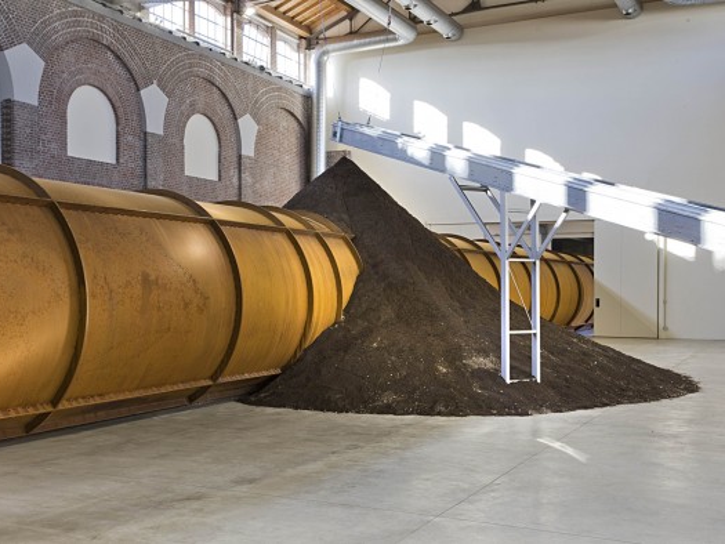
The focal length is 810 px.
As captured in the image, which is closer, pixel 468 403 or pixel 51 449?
pixel 51 449

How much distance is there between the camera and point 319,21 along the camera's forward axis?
28.3 m

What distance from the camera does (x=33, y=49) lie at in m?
17.8

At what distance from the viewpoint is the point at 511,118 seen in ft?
80.2

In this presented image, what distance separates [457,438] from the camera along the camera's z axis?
7834 millimetres

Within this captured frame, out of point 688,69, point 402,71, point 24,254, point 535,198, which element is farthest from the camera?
point 402,71

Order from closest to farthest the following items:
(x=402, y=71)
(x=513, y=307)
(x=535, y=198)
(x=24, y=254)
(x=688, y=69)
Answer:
(x=24, y=254) → (x=535, y=198) → (x=513, y=307) → (x=688, y=69) → (x=402, y=71)

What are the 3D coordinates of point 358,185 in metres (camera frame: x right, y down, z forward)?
(-0.07, -1.50, 14.14)

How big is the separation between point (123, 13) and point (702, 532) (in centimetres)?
1912

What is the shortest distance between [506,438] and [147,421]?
12.6ft

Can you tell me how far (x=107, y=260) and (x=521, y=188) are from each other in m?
4.68

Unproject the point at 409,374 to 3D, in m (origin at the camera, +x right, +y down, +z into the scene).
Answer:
(0.58, 1.27, 10.05)

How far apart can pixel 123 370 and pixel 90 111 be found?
42.2 feet

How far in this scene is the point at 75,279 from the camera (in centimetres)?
769

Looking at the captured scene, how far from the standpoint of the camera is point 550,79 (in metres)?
24.1

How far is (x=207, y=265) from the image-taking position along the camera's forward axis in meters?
9.47

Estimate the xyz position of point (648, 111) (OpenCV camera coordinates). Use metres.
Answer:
(7.92, -4.46, 22.74)

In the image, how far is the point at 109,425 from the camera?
8.49m

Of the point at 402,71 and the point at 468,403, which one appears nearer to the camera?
the point at 468,403

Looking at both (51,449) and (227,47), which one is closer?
(51,449)

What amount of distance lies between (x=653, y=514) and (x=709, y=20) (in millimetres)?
20282

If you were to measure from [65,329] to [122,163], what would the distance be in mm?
13511

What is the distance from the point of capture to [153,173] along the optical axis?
21325 millimetres
